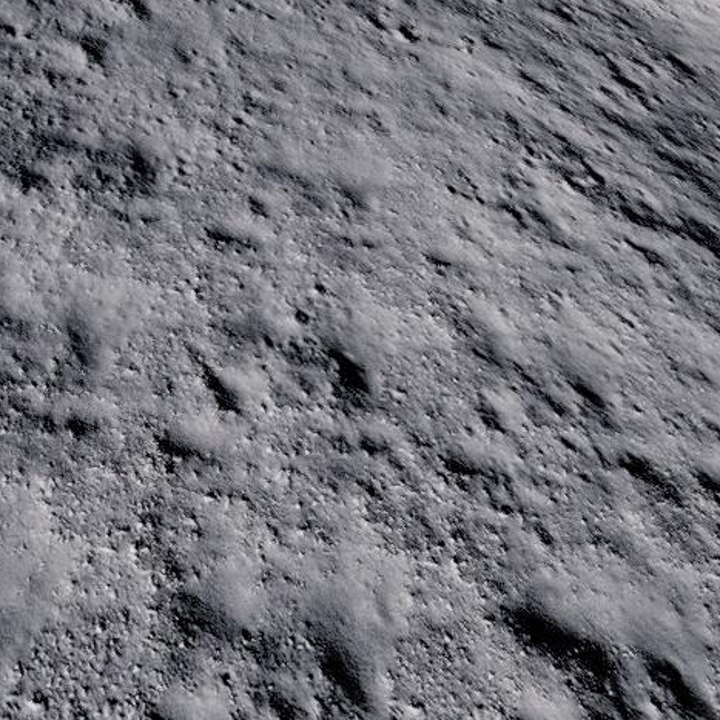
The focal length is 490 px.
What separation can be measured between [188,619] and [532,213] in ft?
32.1

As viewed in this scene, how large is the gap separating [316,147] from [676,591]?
10.2m

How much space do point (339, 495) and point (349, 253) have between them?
458 centimetres

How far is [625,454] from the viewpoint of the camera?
26.2 feet

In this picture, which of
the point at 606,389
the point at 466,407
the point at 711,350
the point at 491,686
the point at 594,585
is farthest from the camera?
the point at 711,350

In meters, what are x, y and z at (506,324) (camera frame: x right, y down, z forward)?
(2.64, -0.64, 9.01)

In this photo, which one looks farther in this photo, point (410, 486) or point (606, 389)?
point (606, 389)

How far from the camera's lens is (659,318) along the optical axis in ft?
31.9

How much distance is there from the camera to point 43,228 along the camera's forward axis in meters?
8.42

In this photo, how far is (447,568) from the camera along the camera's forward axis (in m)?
6.57

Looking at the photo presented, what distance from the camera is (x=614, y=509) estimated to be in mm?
7423

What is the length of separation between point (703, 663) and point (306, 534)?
5.38m

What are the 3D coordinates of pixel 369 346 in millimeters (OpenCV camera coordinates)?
(147, -231, 8273)

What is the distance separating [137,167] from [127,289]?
9.89ft

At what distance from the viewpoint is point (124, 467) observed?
6565mm

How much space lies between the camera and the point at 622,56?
15.2 m

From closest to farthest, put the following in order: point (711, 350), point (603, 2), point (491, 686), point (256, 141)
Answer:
point (491, 686), point (711, 350), point (256, 141), point (603, 2)

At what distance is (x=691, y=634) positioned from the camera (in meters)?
6.64

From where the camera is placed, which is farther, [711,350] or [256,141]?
[256,141]

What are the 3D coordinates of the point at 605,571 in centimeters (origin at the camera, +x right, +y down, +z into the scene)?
(338, 292, 690)

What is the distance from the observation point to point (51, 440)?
660 cm

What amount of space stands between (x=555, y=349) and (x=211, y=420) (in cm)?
602
